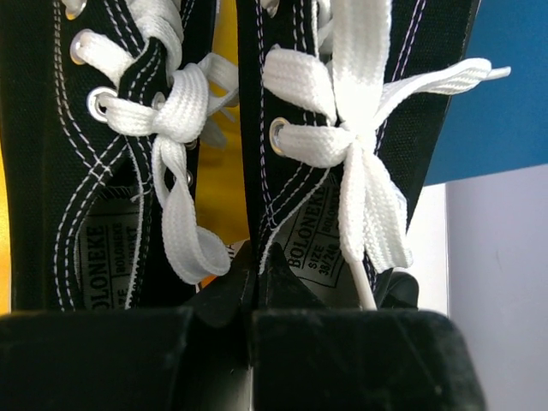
With the origin at the shoe near (109, 103) and x increasing to the right in the image, is the sneaker near (351, 80)'s x coordinate negative or positive?
a: negative
b: positive
b
After mirroring the image horizontally, which of the two has the larger x coordinate, the shoe near (109, 103) or the sneaker near (351, 80)?
a: the sneaker
b: the shoe
b
